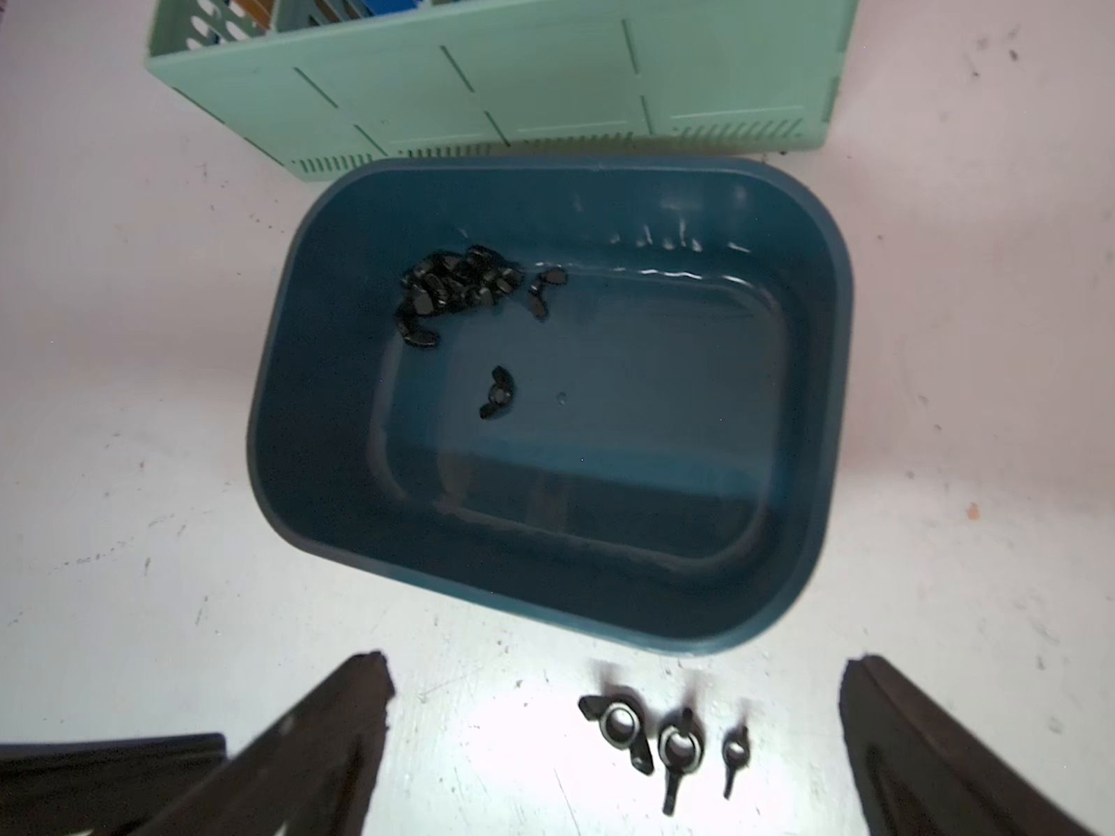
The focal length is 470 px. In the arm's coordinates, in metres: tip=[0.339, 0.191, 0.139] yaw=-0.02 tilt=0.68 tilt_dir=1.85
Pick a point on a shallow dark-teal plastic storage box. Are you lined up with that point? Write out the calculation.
Shallow dark-teal plastic storage box: at (837, 313)
Spot straight below the gripper: (688, 593)
Gap right in the image ≈ 0.057 m
Gap up in the image ≈ 0.094 m
Image right, in the arm's axes = (cos(yaw), sin(yaw)) = (cos(-0.02), sin(-0.02)) = (1.000, -0.020)
Image up, in the arm's axes = (-sin(yaw), cos(yaw)) = (0.020, 1.000)
Move = gap right * image right + gap up * image up = 0.057 * (1.000, -0.020) + 0.094 * (0.020, 1.000) = (0.059, 0.093) m
Target = tip + move = (0.339, 0.191) + (0.059, 0.093) = (0.398, 0.284) m
Distance to move = sqrt(0.059^2 + 0.093^2) = 0.110 m
Lined up (within 0.02 m)? 0.110 >= 0.02, so no
